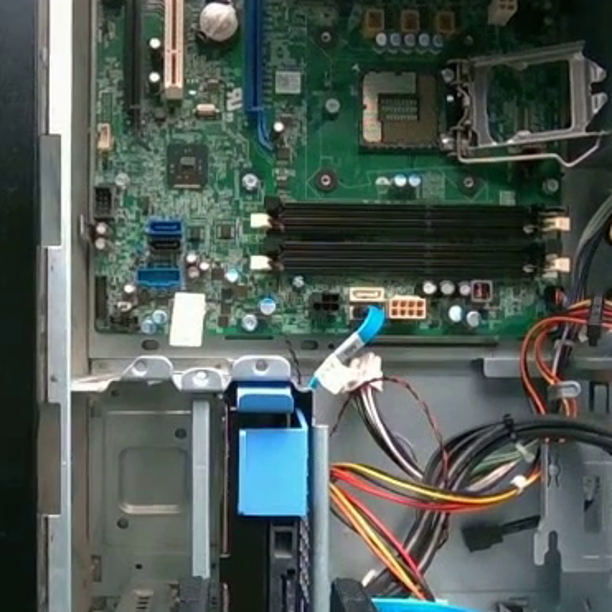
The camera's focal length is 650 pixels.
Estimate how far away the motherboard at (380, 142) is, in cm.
32.8
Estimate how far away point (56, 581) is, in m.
0.184
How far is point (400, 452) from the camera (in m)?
0.316
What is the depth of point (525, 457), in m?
0.313
